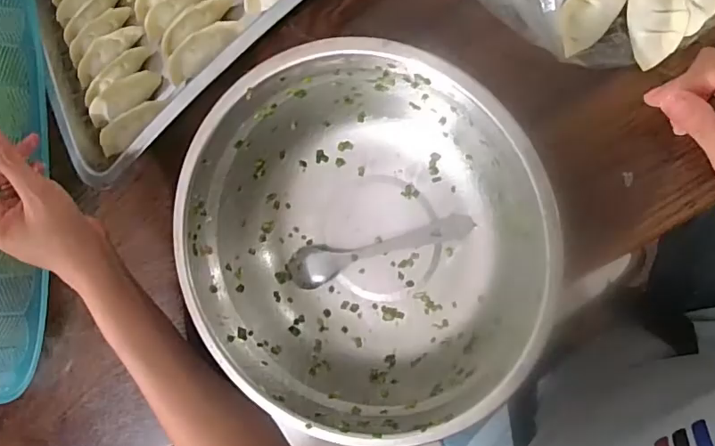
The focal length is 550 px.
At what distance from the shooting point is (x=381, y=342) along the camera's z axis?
14.84 inches

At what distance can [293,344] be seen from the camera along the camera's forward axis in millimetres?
371

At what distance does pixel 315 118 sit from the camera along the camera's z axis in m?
0.36

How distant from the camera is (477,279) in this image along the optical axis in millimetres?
353

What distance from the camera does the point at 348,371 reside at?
36.3cm

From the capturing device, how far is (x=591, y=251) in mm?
365

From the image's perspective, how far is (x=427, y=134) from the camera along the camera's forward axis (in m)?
0.35

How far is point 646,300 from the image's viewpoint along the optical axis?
45.7 cm

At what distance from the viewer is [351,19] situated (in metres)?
0.37
